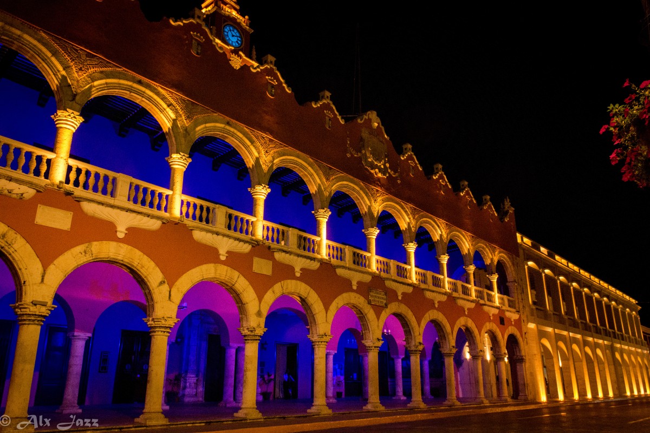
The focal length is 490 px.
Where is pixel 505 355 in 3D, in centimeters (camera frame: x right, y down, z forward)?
(775, 600, 2106)

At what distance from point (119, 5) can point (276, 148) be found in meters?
5.12

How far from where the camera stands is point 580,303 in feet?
102

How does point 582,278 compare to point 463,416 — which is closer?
point 463,416

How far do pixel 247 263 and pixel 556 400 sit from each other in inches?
764

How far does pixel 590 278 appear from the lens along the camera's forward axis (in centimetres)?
3400

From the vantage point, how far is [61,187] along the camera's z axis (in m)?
9.22

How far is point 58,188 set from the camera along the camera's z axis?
922cm

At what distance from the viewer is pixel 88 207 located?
960cm

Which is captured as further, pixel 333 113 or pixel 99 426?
pixel 333 113

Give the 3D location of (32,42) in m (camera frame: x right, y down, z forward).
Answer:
(-5.67, -3.38, 9.50)

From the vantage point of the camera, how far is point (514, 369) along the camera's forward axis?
23.0 metres

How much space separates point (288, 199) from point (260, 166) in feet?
13.9

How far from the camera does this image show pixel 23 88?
11781 millimetres

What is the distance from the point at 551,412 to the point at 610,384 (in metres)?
19.2

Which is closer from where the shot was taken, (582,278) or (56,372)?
(56,372)

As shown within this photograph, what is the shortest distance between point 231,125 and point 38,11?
4737 mm

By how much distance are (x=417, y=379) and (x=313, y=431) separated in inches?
287

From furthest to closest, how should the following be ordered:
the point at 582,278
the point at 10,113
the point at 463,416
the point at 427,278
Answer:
the point at 582,278, the point at 427,278, the point at 463,416, the point at 10,113

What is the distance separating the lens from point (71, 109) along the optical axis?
966 cm

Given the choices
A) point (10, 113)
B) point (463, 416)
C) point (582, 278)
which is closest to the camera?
point (10, 113)

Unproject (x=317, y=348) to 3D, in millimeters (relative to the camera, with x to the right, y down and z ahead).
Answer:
(-204, 3686, 13617)

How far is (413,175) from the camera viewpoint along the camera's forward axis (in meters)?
19.1
